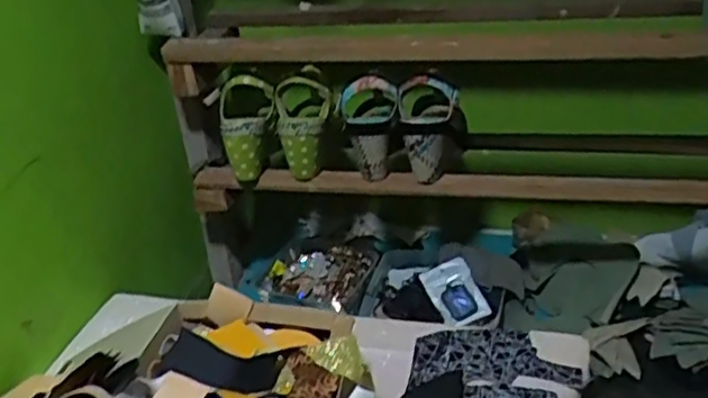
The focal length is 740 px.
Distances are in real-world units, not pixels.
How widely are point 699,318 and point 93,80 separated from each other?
34.39 inches

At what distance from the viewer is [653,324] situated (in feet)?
3.320

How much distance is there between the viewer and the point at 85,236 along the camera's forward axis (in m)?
0.955

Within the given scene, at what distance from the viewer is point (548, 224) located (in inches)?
48.34

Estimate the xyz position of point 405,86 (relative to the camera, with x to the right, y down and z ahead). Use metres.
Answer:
(0.066, -0.146, 0.951)

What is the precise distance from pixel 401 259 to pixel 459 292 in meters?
0.135

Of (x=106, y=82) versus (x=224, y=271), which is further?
(x=224, y=271)

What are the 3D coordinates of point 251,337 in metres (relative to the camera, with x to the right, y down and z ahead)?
(-0.105, 0.141, 0.751)

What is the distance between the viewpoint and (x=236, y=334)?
753 mm

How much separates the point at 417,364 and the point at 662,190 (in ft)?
1.244

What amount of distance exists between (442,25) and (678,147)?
1.145 feet

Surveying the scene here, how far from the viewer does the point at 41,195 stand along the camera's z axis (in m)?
0.859

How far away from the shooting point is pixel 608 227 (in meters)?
1.157

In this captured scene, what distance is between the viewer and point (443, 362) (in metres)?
0.822

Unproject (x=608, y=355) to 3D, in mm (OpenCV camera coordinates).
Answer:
(341, 210, 988)

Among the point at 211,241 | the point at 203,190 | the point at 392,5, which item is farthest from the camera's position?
the point at 211,241

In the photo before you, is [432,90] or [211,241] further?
[211,241]

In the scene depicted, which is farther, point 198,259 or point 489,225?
point 489,225

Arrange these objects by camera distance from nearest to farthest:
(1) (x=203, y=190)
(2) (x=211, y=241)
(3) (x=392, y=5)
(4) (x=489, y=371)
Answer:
(4) (x=489, y=371)
(3) (x=392, y=5)
(1) (x=203, y=190)
(2) (x=211, y=241)

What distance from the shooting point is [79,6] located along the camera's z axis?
0.901 m

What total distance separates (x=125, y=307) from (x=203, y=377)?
0.267 m

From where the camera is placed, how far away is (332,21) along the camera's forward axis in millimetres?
950

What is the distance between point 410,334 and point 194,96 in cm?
41.7
